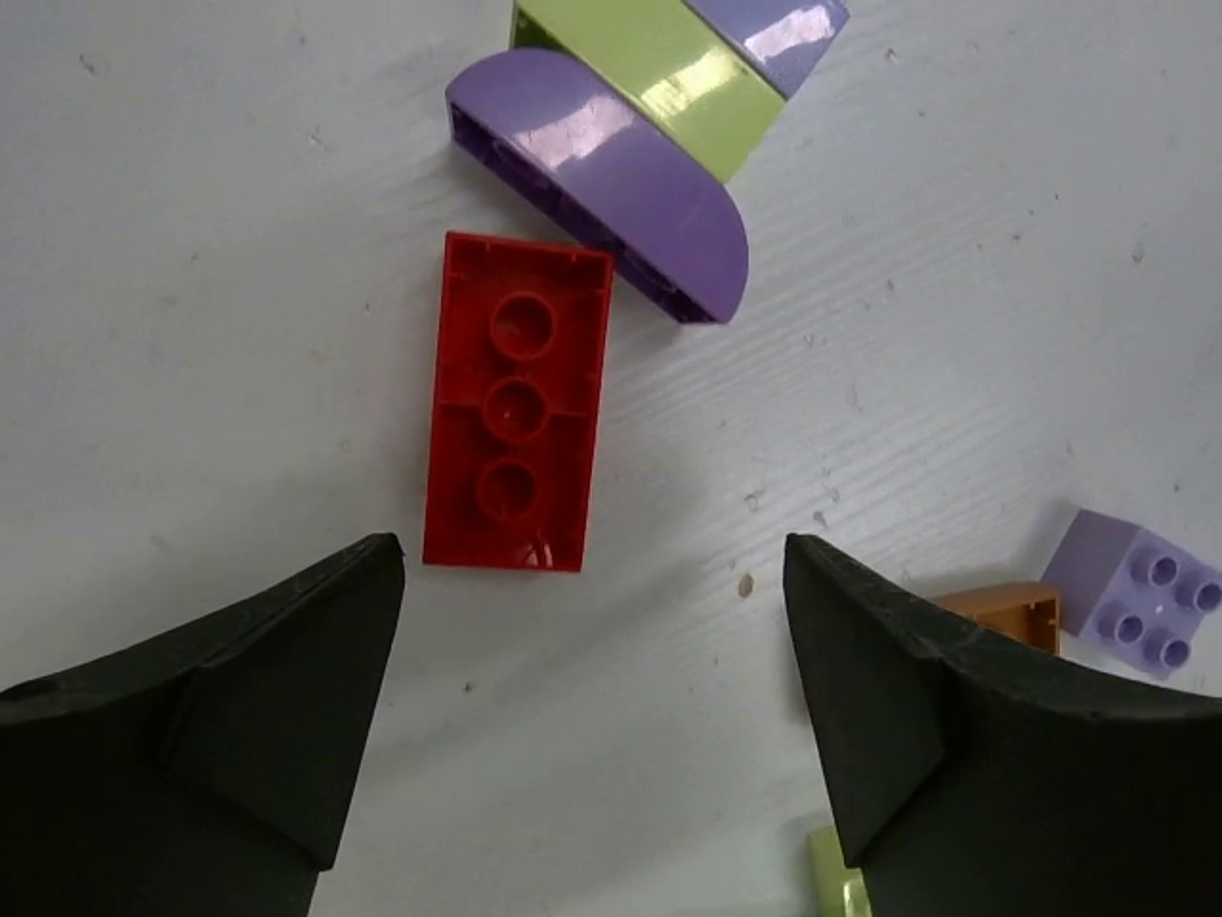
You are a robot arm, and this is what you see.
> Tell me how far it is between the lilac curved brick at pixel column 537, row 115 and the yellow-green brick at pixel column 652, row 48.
About 0.9 inches, straight-line.
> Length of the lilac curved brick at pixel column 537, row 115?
Around 2.4 inches long.
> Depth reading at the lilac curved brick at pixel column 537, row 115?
5.0 inches, roughly.
